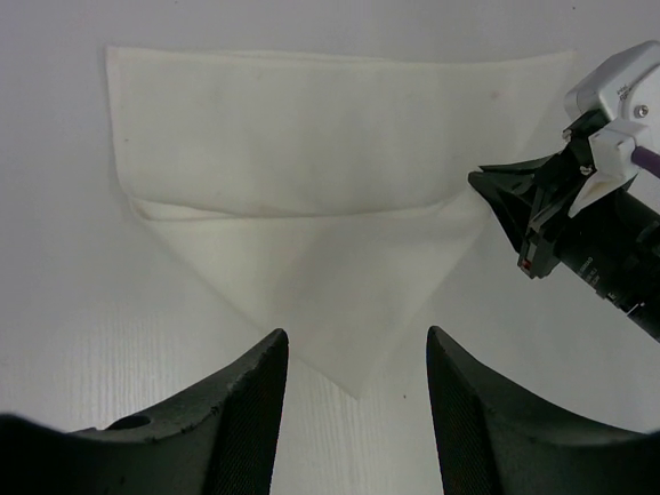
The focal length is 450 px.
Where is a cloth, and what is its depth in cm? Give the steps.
Position in the image: (302, 177)
Opposite edges: (335, 382), (339, 57)
Apparent size = √((339 − 335)² + (382 − 57)²) = 325 px
True size ≈ 30.2 cm
Depth = focal length × true size / apparent size = 450 × 30.2 / 325 = 41.8 cm
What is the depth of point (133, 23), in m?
0.37
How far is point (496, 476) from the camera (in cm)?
7.2
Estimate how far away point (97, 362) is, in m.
0.34
